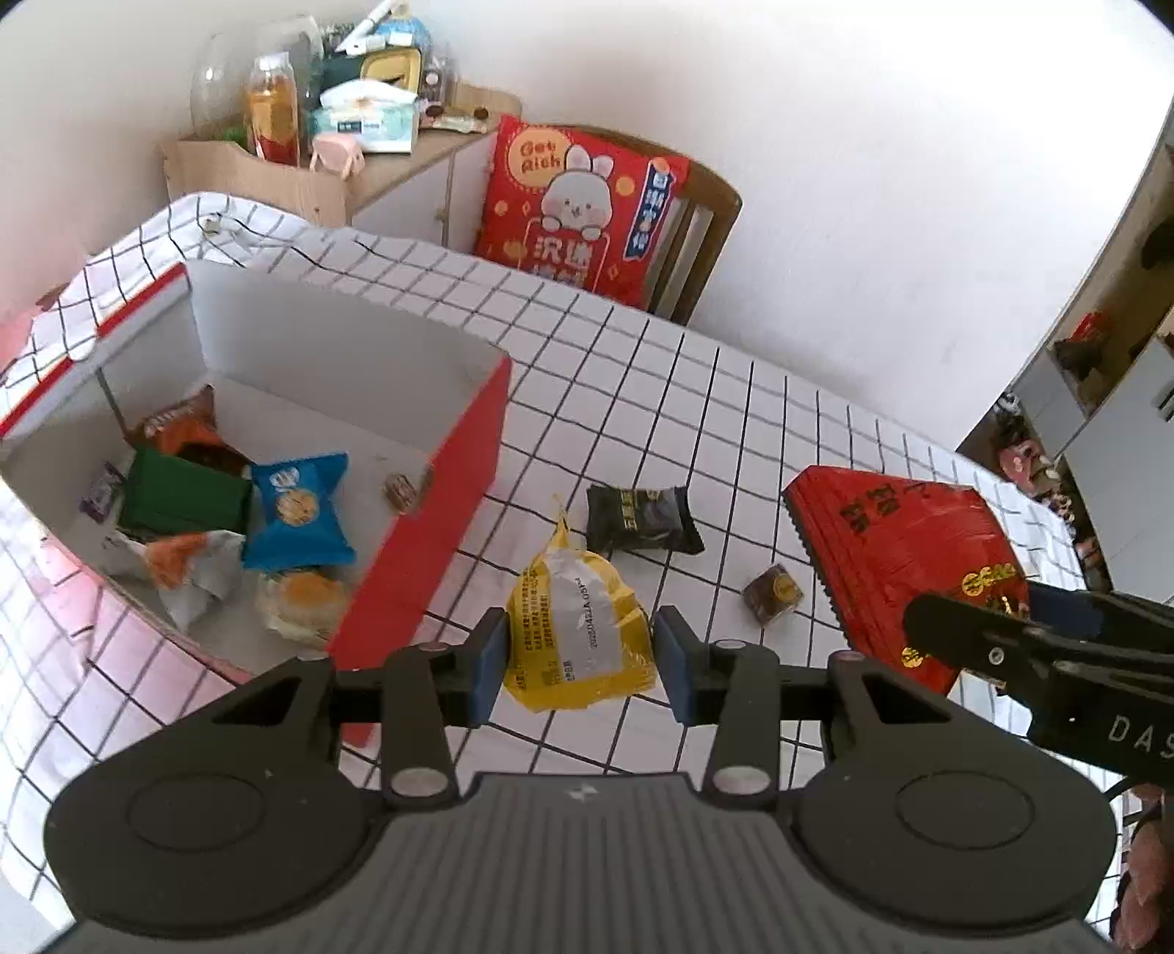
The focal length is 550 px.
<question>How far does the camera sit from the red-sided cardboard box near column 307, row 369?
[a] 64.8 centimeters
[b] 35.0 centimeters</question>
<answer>[b] 35.0 centimeters</answer>
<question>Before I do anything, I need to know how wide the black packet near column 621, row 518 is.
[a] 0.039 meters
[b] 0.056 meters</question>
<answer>[a] 0.039 meters</answer>
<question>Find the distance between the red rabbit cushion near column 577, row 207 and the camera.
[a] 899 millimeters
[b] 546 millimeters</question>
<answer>[a] 899 millimeters</answer>
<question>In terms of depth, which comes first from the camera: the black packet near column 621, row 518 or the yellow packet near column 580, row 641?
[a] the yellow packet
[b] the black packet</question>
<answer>[a] the yellow packet</answer>
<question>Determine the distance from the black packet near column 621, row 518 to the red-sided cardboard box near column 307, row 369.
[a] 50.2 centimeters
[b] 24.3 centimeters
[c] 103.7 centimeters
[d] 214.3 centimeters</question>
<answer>[b] 24.3 centimeters</answer>
